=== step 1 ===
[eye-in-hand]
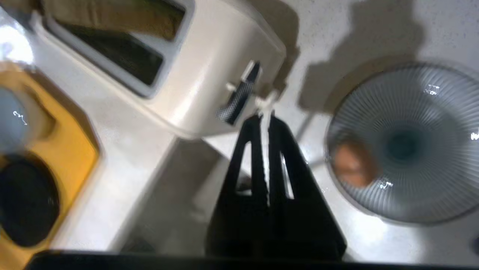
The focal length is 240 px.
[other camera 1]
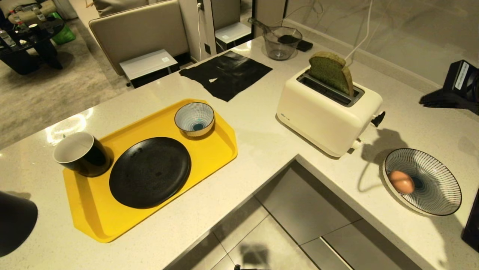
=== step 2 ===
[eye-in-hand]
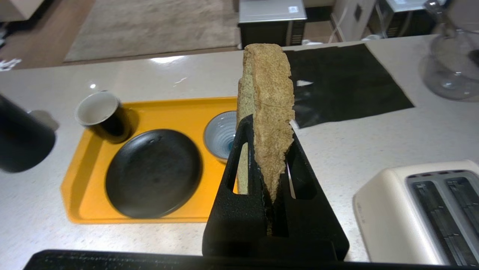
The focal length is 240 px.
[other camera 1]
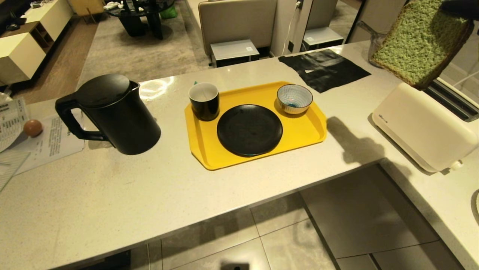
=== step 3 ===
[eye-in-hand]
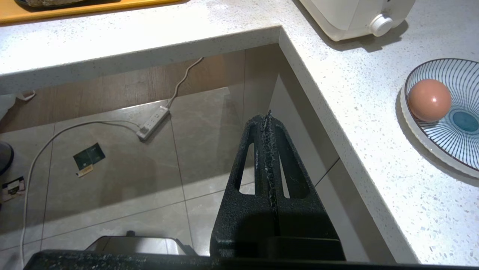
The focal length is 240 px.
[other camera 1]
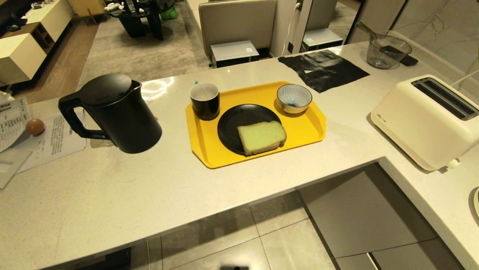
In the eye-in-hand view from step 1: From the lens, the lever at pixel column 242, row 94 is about 20 centimeters away.
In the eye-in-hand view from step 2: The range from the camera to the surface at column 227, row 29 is 213 centimeters.
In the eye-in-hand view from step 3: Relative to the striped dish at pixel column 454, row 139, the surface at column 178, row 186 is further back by 82 centimeters.
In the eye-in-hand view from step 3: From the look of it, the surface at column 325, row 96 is 34 centimeters from the camera.
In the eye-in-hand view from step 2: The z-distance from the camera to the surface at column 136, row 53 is 205 centimeters.
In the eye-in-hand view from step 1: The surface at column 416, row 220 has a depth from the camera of 28 centimeters.
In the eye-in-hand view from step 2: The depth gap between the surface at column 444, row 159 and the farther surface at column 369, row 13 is 99 centimeters.
